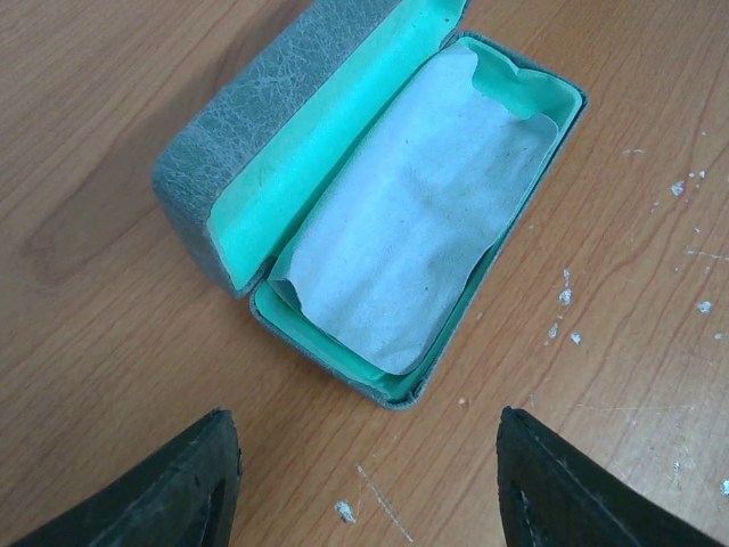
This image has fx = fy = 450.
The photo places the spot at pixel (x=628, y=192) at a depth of 198 mm.
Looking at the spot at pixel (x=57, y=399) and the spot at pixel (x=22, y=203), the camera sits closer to the spot at pixel (x=57, y=399).
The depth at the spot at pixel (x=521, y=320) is 173 mm.
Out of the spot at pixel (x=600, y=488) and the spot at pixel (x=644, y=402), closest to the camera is the spot at pixel (x=600, y=488).
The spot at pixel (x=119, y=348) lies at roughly 156 mm from the camera.
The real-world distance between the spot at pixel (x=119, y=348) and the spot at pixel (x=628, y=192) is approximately 219 mm.
